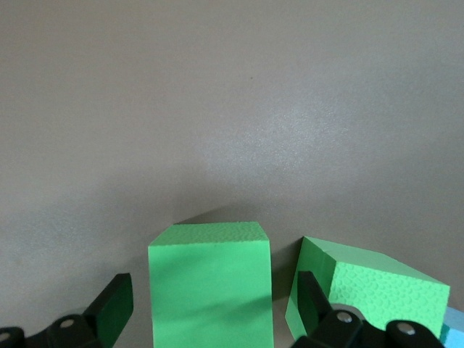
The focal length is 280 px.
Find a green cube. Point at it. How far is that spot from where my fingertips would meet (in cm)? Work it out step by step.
Where the fingertips would meet: at (215, 277), depth ≈ 16.4 cm
Green cube: at (210, 268), depth ≈ 13.3 cm
Forward = object depth − fingertip depth = 13.3 − 16.4 = -3.1 cm
Right of the fingertips ≈ 0.0 cm
Down from the fingertips ≈ -1.5 cm
Distance = √(forward² + right² + down²) = √((-3.1)² + 0.0² + (-1.5)²) = 3.4 cm
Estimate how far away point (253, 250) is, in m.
0.133
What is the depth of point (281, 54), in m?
0.199
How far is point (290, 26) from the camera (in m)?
0.200
